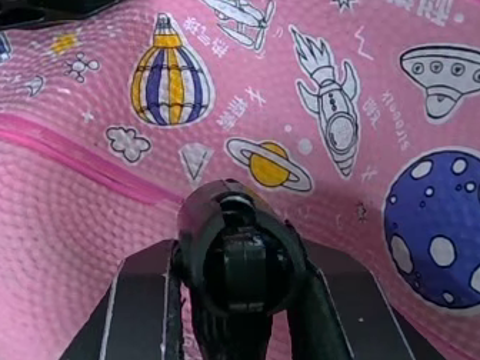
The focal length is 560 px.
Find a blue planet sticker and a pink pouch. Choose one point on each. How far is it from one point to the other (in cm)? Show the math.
Blue planet sticker: at (452, 236), depth ≈ 9.1 cm
Pink pouch: at (397, 57), depth ≈ 9.3 cm
Difference across the image ≈ 3.1 cm
Depth difference = 9.3 − 9.1 = 0.2 cm
Distance = √(difference across the image² + depth difference²) = √(3.1² + 0.2²) = 3.1 cm
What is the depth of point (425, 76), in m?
0.091
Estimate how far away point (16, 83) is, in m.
0.123
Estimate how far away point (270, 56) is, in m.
0.110
